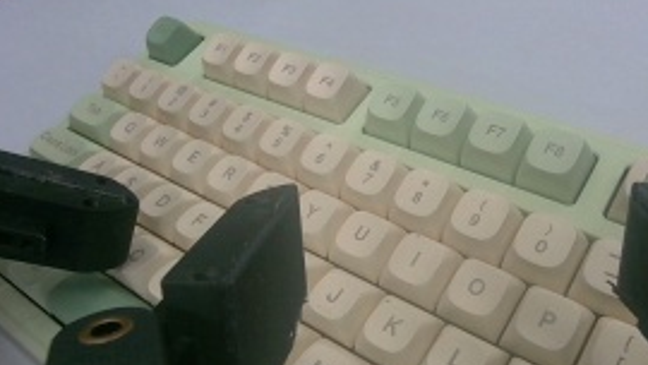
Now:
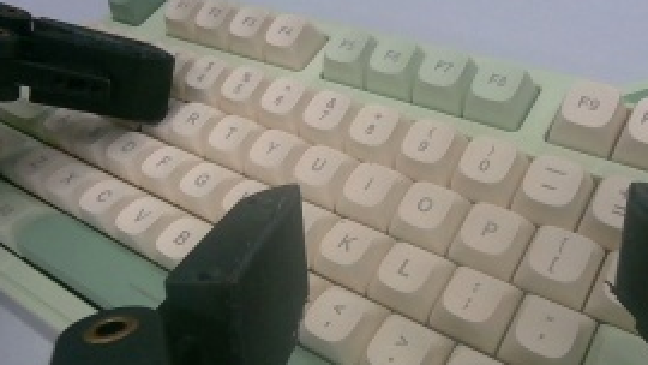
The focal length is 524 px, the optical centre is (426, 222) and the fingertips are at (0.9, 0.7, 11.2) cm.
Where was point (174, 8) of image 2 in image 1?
[212, 50]
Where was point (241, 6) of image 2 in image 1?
[280, 51]
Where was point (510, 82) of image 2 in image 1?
[567, 153]
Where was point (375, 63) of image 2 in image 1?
[422, 122]
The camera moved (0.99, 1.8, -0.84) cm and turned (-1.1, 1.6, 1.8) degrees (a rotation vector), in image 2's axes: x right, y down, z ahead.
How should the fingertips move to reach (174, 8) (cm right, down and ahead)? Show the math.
Match in image 1: (212, 50)
Lens distortion: small
Without the rotation = (212, 50) rotated by (1.1, -1.6, -1.8) degrees = (188, 44)
Shift in y = 44 - 8 = 36 px
Pixels from centre = 44 - 222 = -178 px
Depth = (focal length × move down - pixels from centre × move ahead) / shift = (524 × 1.8 - (-178) × (-0.84)) / 36 = (943.2 - 149.52) / 36 = 793.68 / 36 = 22.0 cm
Right of the camera ≈ -10.7 cm
Down from the camera ≈ -9.1 cm
From the fingertips = (right, down, depth) - fingertips = (-10.7, -9.1, 22.0) - (0.9, 0.7, 11.2) = (-11.6, -9.8, 10.8) cm
Is that point where the fingertips would close? no
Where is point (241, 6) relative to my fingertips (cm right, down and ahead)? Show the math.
Match in image 1: (280, 51)
Lens distortion: small
Without the rotation = (280, 51) rotated by (1.1, -1.6, -1.8) degrees = (258, 43)
Shift in y = 43 - 6 = 37 px
Pixels from centre = 43 - 222 = -179 px
Depth = (focal length × move down - pixels from centre × move ahead) / shift = (524 × 1.8 - (-179) × (-0.84)) / 37 = (943.2 - 150.36) / 37 = 792.84 / 37 = 21.4 cm
Right of the camera = (x - centre x) × depth / focal length = (241 - 426) × 21.4 / 524 = -7.6 cm
Down from the camera = (y - centre y) × depth / focal length = (6 - 222) × 21.4 / 524 = -8.8 cm
From the fingertips = (right, down, depth) - fingertips = (-7.6, -8.8, 21.4) - (0.9, 0.7, 11.2) = (-8.5, -9.5, 10.2) cm
Is that point where the fingertips would close? no
